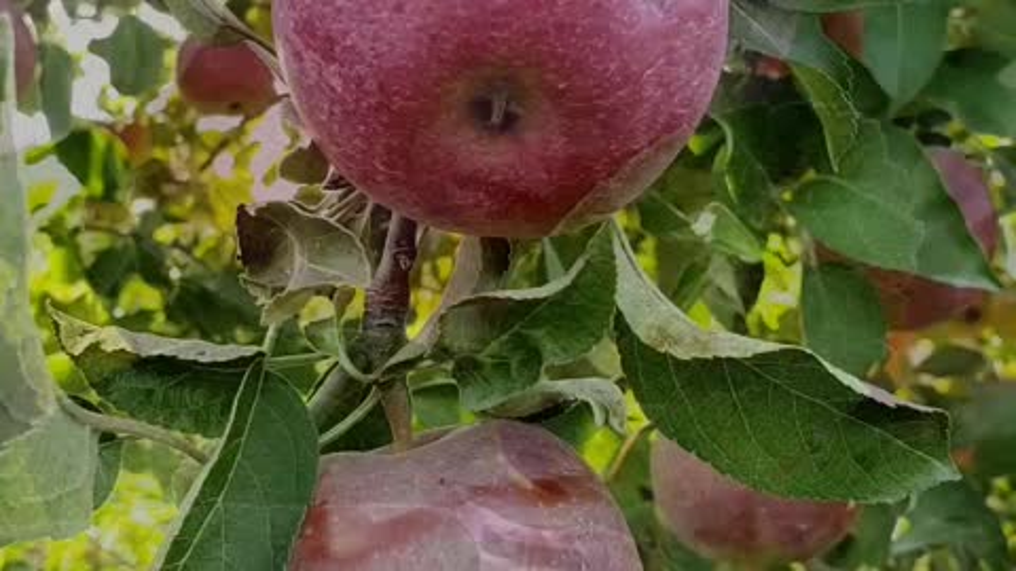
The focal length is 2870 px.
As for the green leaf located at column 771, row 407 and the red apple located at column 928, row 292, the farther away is the red apple.
